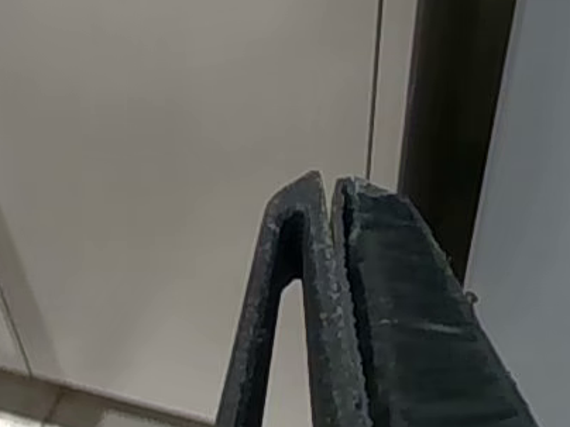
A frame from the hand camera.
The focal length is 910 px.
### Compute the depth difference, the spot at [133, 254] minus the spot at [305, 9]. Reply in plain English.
Seen from the camera, the spot at [133, 254] lies further off than the spot at [305, 9] by about 192 millimetres.

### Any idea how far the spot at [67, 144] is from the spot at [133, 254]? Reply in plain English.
Between the spot at [67, 144] and the spot at [133, 254], the distance is 106 millimetres.

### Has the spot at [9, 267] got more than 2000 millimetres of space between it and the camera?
No.

